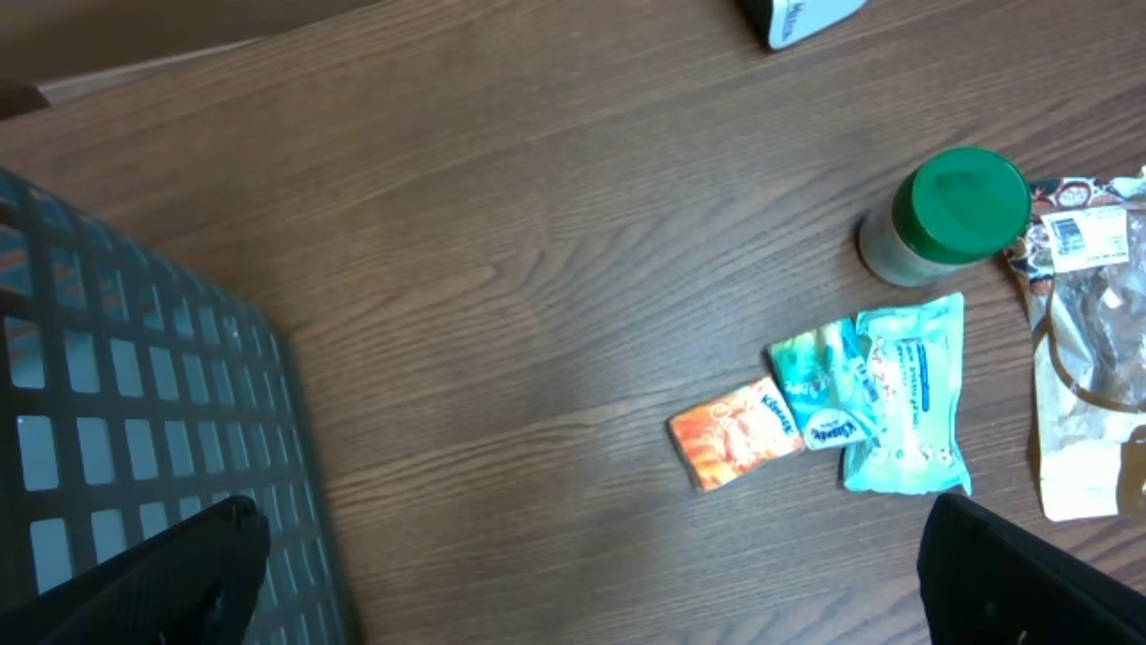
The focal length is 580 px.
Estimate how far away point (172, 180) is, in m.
0.48
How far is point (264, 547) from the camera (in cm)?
8.6
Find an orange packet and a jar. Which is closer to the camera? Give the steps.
Orange packet: at (738, 430), depth ≈ 37.4 cm
Jar: at (957, 215), depth ≈ 33.1 cm
Depths: 33.1 < 37.4
Closer to the camera: jar
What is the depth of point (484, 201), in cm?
45.0
